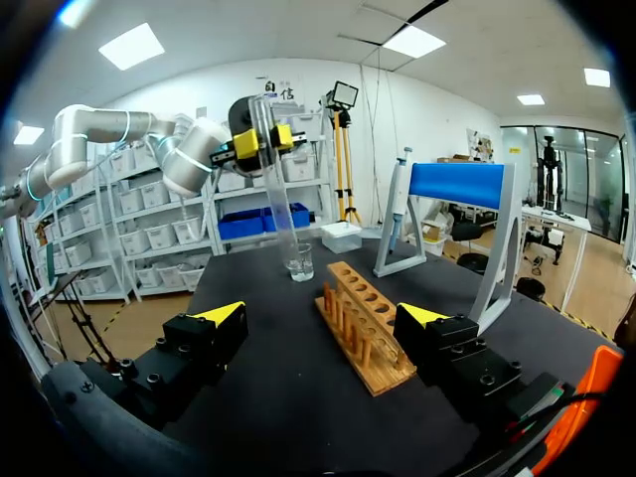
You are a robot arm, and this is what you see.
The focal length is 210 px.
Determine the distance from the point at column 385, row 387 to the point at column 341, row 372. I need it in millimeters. They're about 70 mm apart.
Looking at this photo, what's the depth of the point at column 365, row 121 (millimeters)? 2486 mm.
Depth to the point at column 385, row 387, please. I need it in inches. Around 7.8 in.
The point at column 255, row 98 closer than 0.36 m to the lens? yes
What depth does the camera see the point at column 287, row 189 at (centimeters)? About 242.3 cm from the camera.
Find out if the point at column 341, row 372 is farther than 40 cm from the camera no
